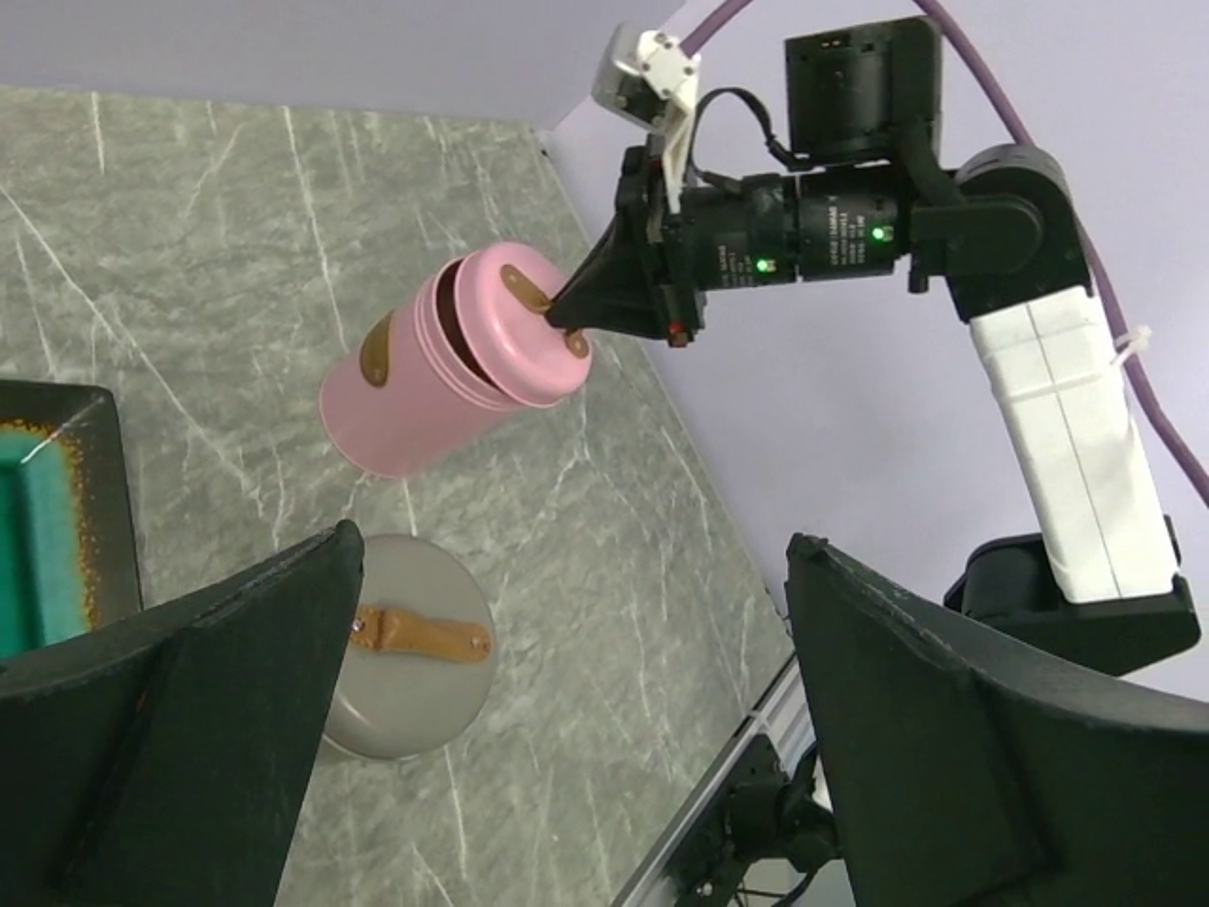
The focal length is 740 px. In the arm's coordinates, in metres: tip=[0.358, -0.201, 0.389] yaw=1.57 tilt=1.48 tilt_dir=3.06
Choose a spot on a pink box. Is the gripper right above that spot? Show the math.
Pink box: pixel (425, 388)
Where the gripper would land: (99, 767)
Offset right in the image ≈ 0.084 m
Offset up in the image ≈ 0.225 m
Image right, in the arm's axes = (cos(yaw), sin(yaw)) = (cos(1.57), sin(1.57)) = (0.001, 1.000)
Image up, in the arm's axes = (-sin(yaw), cos(yaw)) = (-1.000, 0.001)
Move = offset right × image right + offset up × image up = 0.084 × (0.001, 1.000) + 0.225 × (-1.000, 0.001) = (-0.225, 0.084) m
Goal = tip + move = (0.358, -0.201) + (-0.225, 0.084) = (0.133, -0.117) m
Distance to move = √((-0.225)² + 0.084²) = 0.240 m
Lined up (within 0.02 m)? 0.240 ≥ 0.02, so no
